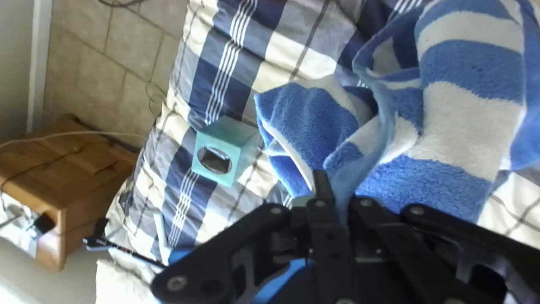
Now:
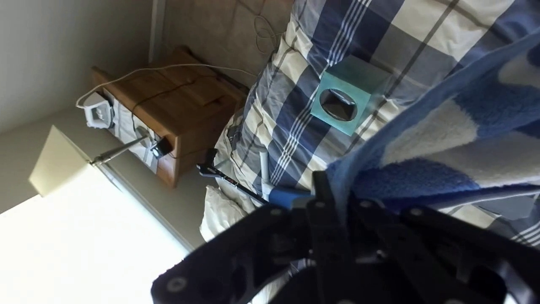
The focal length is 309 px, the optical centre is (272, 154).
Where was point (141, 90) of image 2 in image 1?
[13, 164]
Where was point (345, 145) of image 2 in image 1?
[233, 196]
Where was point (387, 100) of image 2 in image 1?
[262, 152]
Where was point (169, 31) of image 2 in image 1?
[52, 99]
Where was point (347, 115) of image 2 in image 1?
[225, 168]
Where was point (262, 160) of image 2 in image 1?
[157, 222]
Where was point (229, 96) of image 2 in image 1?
[124, 161]
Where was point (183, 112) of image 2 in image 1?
[68, 183]
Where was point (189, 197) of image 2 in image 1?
[77, 279]
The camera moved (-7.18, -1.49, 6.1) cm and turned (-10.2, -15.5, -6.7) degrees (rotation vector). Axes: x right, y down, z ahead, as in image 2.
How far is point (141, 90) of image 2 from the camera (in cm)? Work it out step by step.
In image 1: (13, 164)
Lens distortion: small
With the camera's turn undone = (13, 164) rotated by (10.2, 15.5, 6.7) degrees = (132, 90)
Shift in x = 132 - 141 = -9 px, too small to triangulate
Depth ≈ 163.8 cm
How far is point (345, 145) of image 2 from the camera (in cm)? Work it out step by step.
In image 1: (233, 196)
Lens distortion: small
With the camera's turn undone = (233, 196) rotated by (10.2, 15.5, 6.7) degrees = (316, 141)
Shift in x = 316 - 345 = -29 px
Pixels from centre = 316 - 272 = 44 px
Depth = (focal length × move right - pixels from centre × move ahead) / shift = (309 × (-7.18) - 44 × 6.1) / (-29) = (-2218.62 - 268.4) / (-29) = -2487.02 / (-29) = 85.8 cm
